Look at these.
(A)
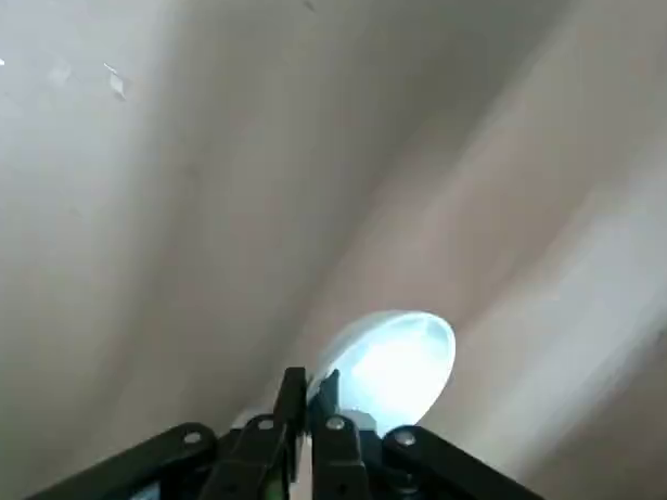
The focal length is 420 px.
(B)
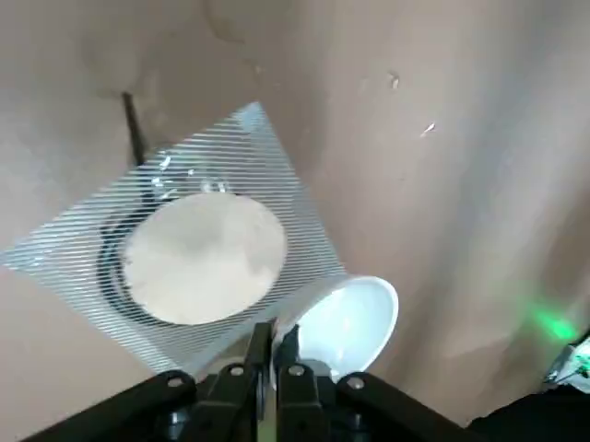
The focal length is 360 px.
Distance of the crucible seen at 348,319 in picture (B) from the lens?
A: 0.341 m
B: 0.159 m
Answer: B
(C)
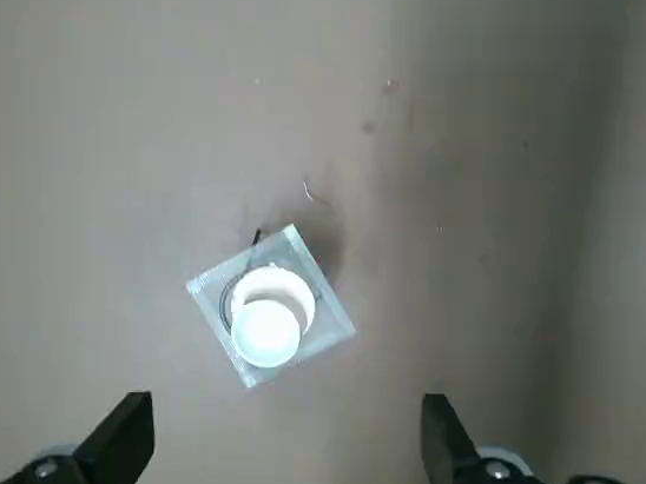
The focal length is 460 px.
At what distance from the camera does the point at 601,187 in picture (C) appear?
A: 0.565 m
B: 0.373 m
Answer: A
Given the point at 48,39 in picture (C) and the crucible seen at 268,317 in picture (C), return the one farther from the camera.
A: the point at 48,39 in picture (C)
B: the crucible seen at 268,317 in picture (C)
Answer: A
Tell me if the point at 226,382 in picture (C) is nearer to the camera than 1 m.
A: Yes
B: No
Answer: A
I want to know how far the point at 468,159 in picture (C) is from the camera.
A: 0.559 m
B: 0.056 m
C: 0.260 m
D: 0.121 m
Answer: A
